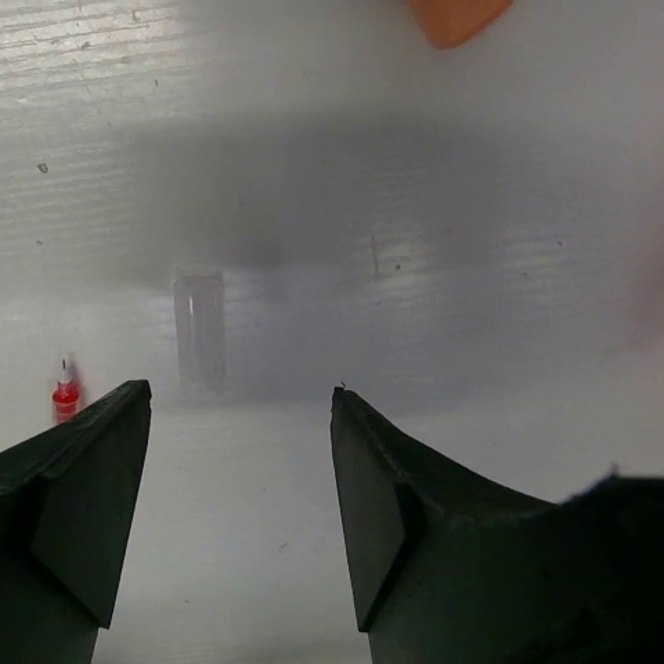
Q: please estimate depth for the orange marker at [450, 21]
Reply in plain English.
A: The depth is 124 mm.
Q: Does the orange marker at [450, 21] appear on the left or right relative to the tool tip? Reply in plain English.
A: Right!
